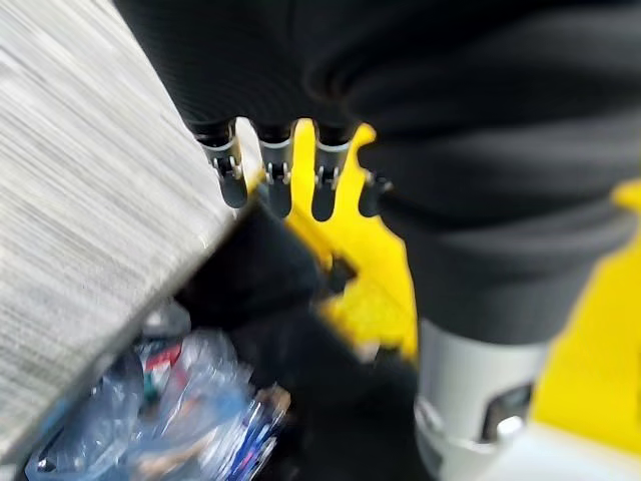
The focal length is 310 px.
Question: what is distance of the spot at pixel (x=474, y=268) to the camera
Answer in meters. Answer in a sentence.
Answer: The spot at pixel (x=474, y=268) lies at roughly 0.069 m from the camera.

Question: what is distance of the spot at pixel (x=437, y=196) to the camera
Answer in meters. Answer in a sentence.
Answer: The spot at pixel (x=437, y=196) lies at roughly 0.064 m from the camera.

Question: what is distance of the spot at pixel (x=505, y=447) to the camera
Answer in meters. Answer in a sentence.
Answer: The spot at pixel (x=505, y=447) lies at roughly 0.110 m from the camera.

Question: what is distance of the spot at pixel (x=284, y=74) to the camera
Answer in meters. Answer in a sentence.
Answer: The spot at pixel (x=284, y=74) lies at roughly 0.082 m from the camera.

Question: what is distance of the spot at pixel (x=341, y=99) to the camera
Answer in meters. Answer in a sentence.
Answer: The spot at pixel (x=341, y=99) lies at roughly 0.069 m from the camera.

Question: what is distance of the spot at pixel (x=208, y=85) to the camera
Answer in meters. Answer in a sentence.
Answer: The spot at pixel (x=208, y=85) lies at roughly 0.090 m from the camera.

